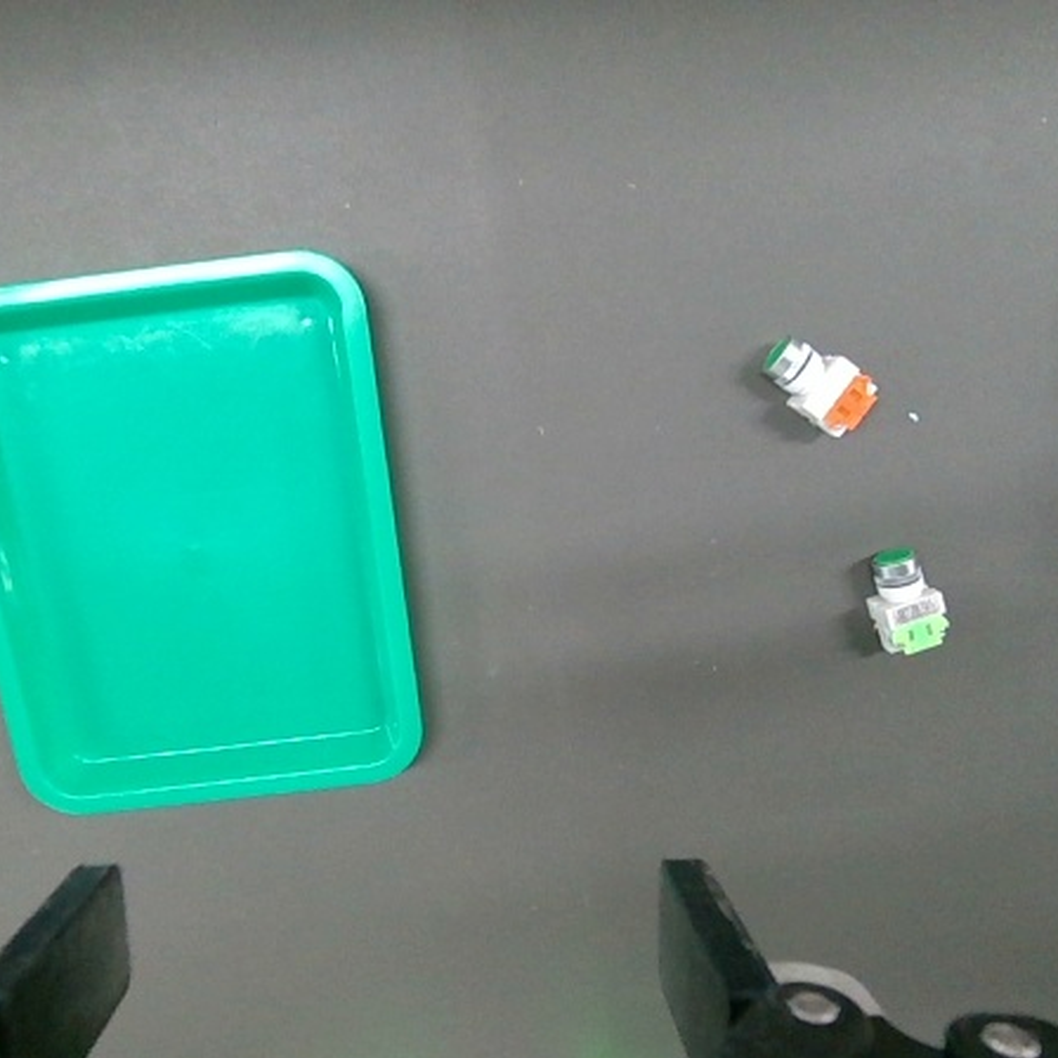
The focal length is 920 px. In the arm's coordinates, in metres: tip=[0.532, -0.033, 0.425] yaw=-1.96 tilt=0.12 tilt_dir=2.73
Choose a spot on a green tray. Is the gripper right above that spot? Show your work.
Green tray: at (374, 475)
Where the gripper would land: (439, 533)
Error right in the picture ≈ -0.037 m
Error up in the picture ≈ 0.041 m
Picture right, in the arm's axes = (cos(yaw), sin(yaw)) = (cos(-1.96), sin(-1.96)) = (-0.379, -0.925)
Picture up, in the arm's axes = (-sin(yaw), cos(yaw)) = (0.925, -0.379)
Move = error right × picture right + error up × picture up = -0.037 × (-0.379, -0.925) + 0.041 × (0.925, -0.379) = (0.052, 0.019) m
Goal = tip + move = (0.532, -0.033) + (0.052, 0.019) = (0.584, -0.014) m
Distance to move = √(0.052² + 0.019²) = 0.055 m
Lined up (within 0.02 m)? 0.055 ≥ 0.02, so no
